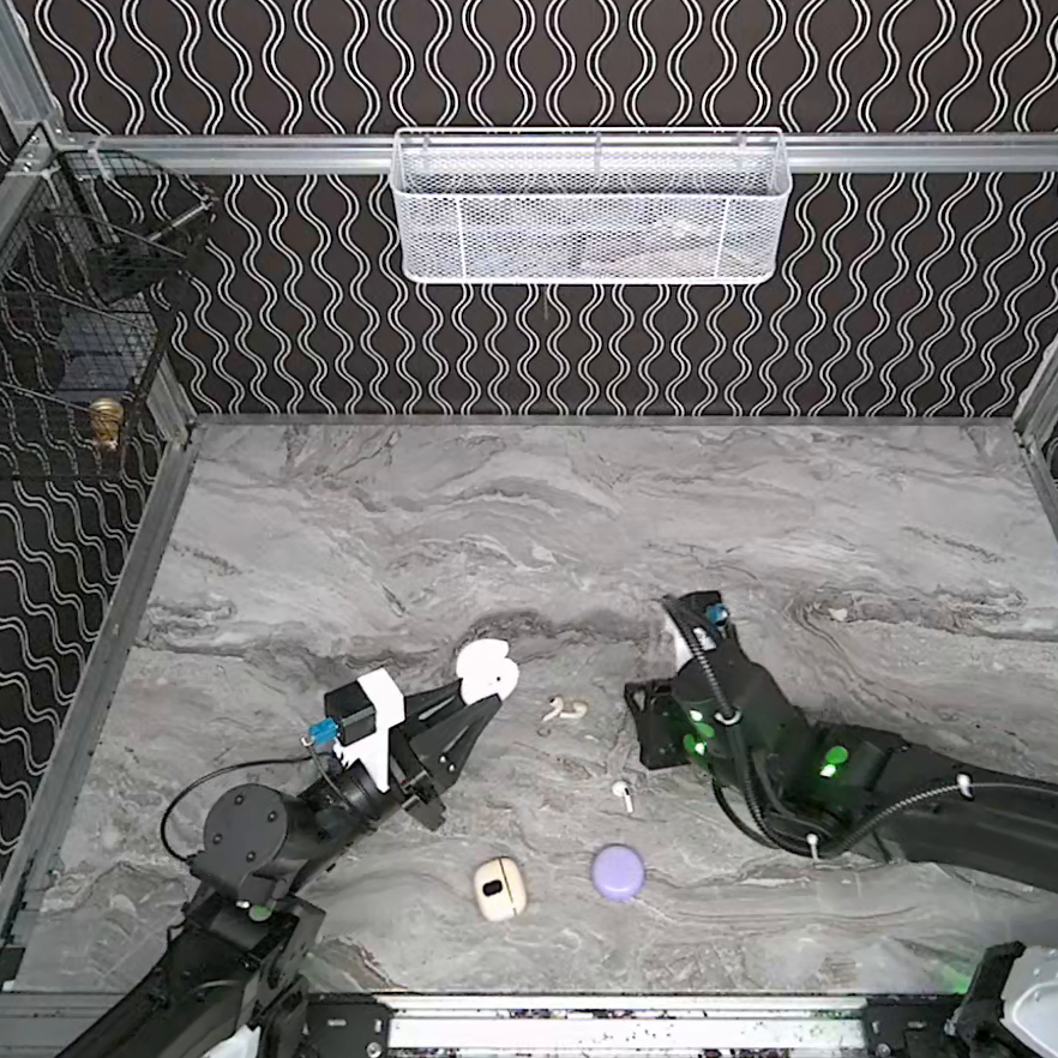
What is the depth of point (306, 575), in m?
1.07
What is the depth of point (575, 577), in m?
1.07
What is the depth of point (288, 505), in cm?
114.3
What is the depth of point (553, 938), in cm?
81.9
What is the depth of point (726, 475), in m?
1.18
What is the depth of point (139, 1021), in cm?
54.0
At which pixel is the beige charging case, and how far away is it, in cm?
(503, 875), 83.1 cm
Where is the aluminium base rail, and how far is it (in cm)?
(528, 1056), 77.1 cm
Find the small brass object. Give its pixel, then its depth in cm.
(106, 412), 83.1 cm
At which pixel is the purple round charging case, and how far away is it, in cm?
(618, 871), 84.0 cm
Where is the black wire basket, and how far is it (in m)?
(52, 329), 0.956 m
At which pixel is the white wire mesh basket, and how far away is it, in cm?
(563, 206), 103.9 cm
